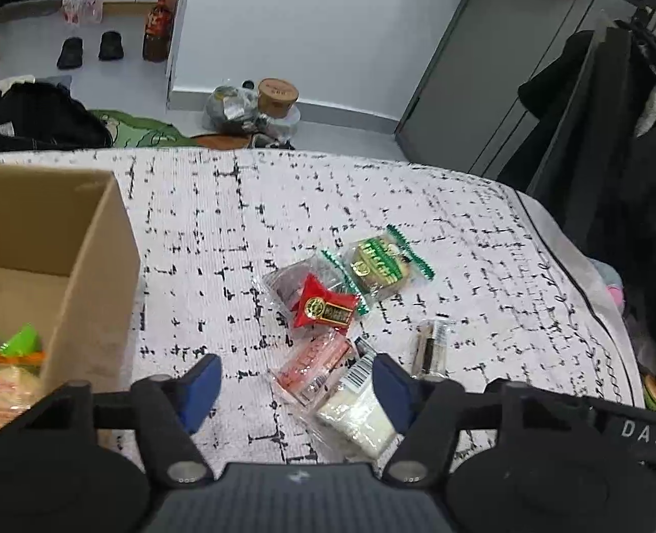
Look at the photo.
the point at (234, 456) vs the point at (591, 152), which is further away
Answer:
point at (591, 152)
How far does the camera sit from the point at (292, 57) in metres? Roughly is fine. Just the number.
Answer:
1.17
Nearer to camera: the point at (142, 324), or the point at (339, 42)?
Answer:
point at (142, 324)
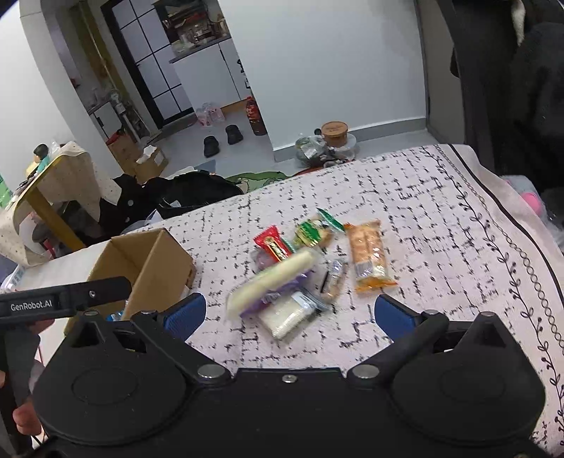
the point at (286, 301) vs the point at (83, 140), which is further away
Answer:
point at (83, 140)
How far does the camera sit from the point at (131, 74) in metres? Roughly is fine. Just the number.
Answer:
2.30
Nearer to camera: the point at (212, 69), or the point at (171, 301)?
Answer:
point at (171, 301)
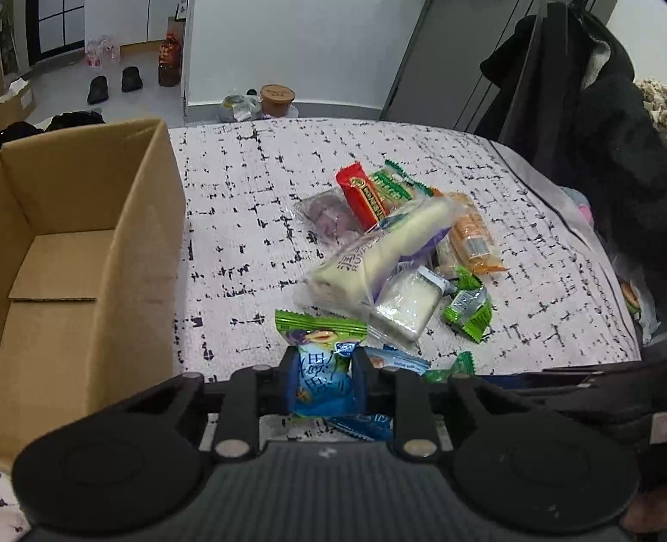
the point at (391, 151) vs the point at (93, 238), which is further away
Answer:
point at (391, 151)
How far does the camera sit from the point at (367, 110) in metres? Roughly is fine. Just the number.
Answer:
1.43
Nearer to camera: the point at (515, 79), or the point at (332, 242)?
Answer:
point at (332, 242)
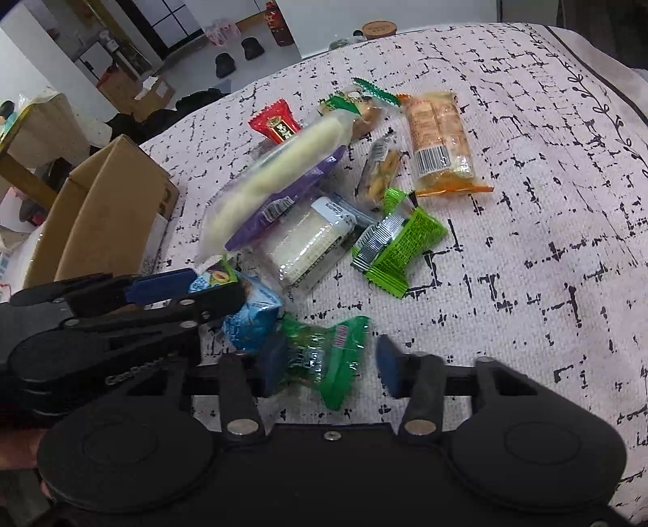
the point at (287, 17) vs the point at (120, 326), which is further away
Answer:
point at (287, 17)
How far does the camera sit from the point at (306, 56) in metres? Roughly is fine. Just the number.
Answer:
1.09
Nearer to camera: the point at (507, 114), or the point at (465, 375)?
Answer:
point at (465, 375)
